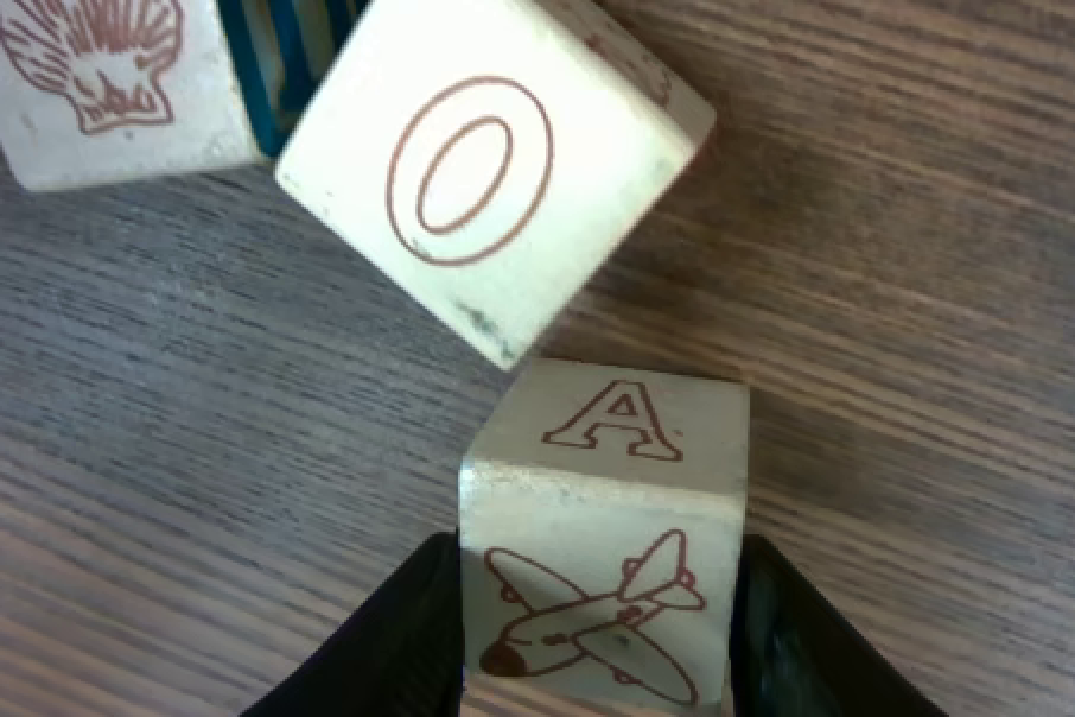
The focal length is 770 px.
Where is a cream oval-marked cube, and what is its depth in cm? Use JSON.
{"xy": [499, 134], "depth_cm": 6.7}
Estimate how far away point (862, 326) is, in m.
0.098
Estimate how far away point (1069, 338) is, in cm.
9.3
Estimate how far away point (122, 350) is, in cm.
12.4
